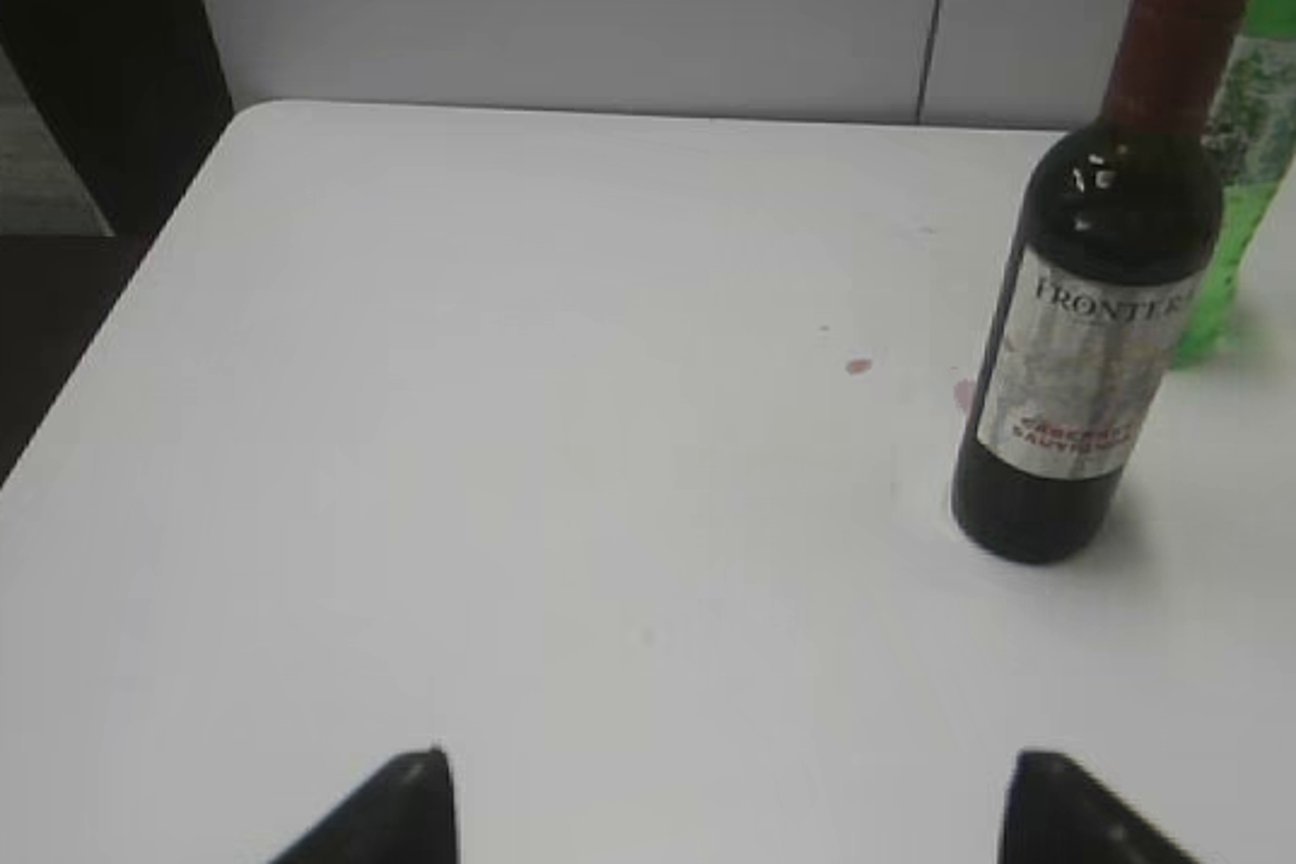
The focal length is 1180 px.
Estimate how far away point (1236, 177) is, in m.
0.463
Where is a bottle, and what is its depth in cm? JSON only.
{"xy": [1123, 199], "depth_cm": 34.7}
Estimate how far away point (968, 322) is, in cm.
56.4
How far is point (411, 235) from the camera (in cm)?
60.5
